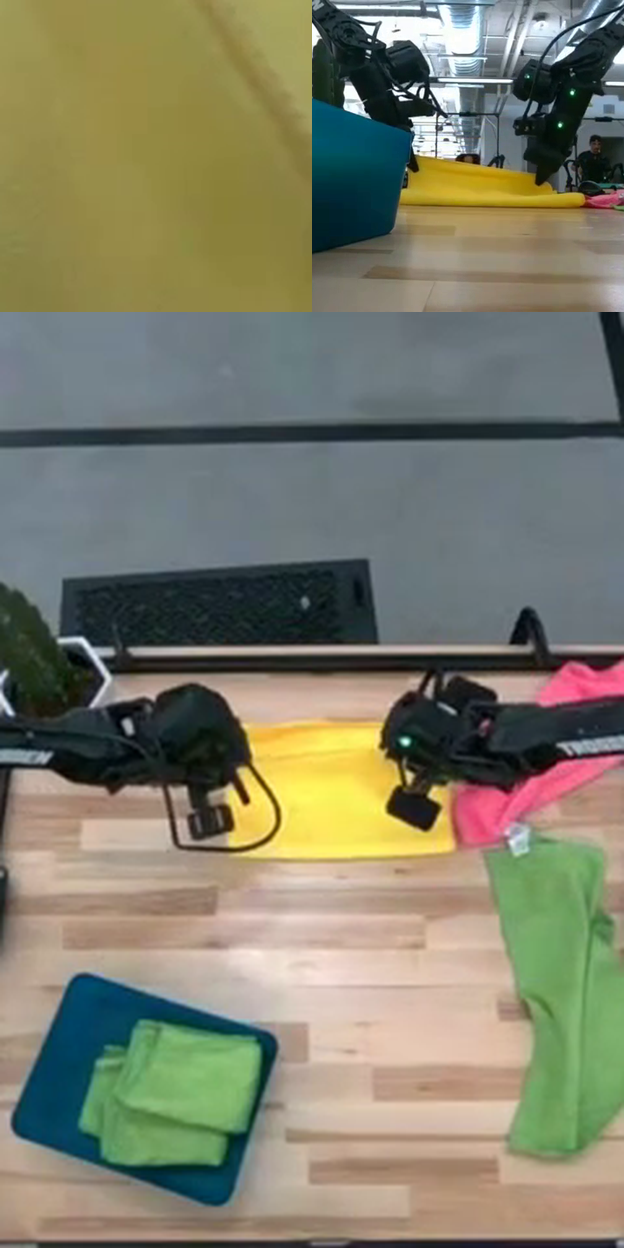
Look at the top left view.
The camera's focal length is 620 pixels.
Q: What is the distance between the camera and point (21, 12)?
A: Roughly 144 mm from the viewpoint.
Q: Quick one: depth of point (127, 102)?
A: About 141 mm.
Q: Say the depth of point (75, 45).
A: Depth: 143 mm.
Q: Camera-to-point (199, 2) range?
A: Looks like 145 mm.
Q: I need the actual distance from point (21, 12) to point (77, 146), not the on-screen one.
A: Roughly 30 mm.
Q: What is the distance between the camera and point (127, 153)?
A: About 138 mm.
